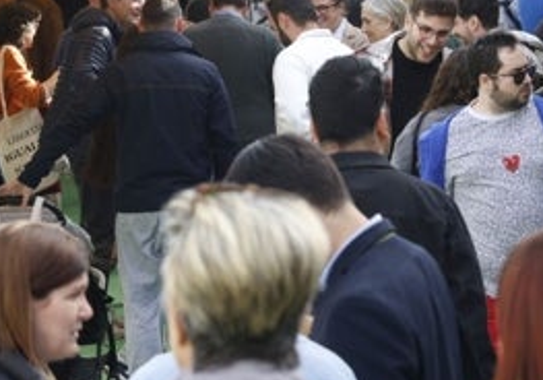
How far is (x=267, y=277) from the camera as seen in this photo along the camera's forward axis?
3787 millimetres

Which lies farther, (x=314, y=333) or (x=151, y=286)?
(x=151, y=286)

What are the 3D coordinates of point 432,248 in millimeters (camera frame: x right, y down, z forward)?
(416, 152, 6668)

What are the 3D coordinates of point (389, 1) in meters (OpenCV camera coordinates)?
(0.59, -0.95, 12.98)

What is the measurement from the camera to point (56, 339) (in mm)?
5471

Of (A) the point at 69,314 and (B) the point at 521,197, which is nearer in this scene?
(A) the point at 69,314

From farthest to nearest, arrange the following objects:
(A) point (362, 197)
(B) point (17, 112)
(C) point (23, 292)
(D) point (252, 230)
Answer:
(B) point (17, 112), (A) point (362, 197), (C) point (23, 292), (D) point (252, 230)

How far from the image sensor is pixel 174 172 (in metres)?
11.5

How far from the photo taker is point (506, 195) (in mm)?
8906

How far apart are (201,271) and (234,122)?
27.8ft

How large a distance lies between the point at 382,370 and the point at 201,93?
602 cm

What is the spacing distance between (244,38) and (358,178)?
5984 millimetres

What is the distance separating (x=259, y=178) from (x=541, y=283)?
4.44ft

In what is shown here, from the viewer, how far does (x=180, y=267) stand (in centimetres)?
381

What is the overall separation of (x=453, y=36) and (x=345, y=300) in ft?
22.3

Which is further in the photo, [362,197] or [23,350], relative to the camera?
[362,197]

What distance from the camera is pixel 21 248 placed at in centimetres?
545

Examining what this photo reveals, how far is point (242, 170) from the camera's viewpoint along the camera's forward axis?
565 centimetres

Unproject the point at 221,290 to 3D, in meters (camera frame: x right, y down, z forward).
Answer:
(-0.07, 0.15, 3.77)

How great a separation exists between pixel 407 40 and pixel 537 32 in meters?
2.43

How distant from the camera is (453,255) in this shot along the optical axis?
6.75 m

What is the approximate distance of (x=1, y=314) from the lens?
213 inches

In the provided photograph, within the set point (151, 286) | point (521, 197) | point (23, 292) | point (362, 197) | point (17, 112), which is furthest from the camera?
point (17, 112)
